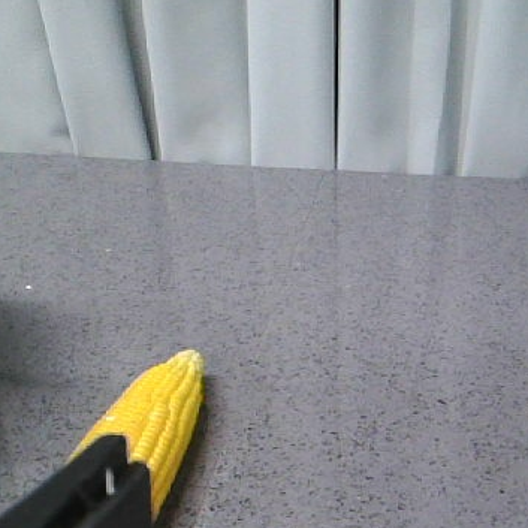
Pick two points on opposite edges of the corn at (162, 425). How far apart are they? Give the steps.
Physical size: about 4.5 cm
Edge pixels: (120, 396), (190, 445)
Size in the image = sqrt((190 - 120)^2 + (445 - 396)^2) = 85 px
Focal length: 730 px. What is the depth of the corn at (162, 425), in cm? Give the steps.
Depth = focal length * physical size / size in the image = 730 * 4.5 / 85 = 38.6 cm
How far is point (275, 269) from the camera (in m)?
0.60
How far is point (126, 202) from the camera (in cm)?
70.5
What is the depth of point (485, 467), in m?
0.41
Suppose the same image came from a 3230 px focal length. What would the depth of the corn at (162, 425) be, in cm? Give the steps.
Depth = focal length * physical size / size in the image = 3230 * 4.5 / 85 = 171.0 cm
